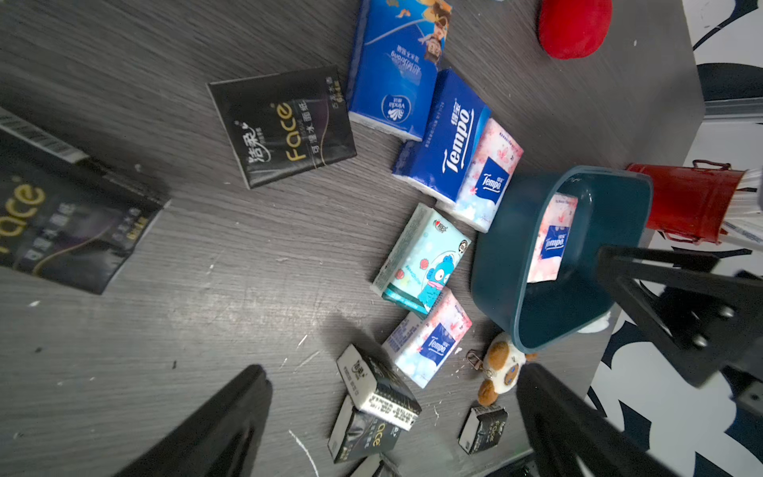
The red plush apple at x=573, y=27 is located 29 cm from the end effector's fingertips.
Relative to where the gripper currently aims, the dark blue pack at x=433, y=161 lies 3 cm to the right and 5 cm up.
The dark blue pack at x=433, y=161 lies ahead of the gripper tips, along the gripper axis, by 12 cm.
